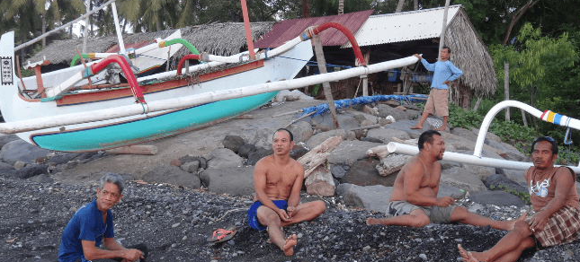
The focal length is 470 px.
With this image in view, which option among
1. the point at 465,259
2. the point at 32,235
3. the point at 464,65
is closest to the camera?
the point at 465,259

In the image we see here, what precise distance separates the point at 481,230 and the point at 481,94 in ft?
38.1

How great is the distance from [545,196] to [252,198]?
3.61 meters

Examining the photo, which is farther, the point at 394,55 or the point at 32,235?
the point at 394,55

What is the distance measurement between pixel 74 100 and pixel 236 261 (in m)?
5.66

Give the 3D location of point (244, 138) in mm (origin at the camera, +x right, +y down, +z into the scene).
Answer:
(-876, 145, 8984)

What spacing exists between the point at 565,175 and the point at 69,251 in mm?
3598

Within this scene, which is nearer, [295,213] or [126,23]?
[295,213]

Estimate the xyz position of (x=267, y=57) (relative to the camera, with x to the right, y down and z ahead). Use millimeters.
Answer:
(-508, -1657, 10606)

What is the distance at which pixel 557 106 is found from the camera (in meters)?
15.5

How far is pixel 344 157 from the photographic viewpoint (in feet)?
24.2

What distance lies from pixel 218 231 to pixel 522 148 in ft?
29.0

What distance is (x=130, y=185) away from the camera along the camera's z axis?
6.89 m

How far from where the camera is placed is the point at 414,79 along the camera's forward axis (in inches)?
559

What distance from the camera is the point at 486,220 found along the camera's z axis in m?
3.92

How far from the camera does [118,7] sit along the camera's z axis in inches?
1120

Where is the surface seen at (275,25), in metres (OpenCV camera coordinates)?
(-0.50, -3.70, 16.41)

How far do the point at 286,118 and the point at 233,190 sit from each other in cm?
350

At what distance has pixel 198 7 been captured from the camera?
1016 inches

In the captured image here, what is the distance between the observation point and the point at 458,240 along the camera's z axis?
11.9 ft

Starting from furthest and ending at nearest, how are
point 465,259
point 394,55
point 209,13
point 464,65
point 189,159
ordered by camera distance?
point 209,13, point 394,55, point 464,65, point 189,159, point 465,259

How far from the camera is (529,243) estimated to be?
3364 mm

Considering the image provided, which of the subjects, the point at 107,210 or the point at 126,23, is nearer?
the point at 107,210
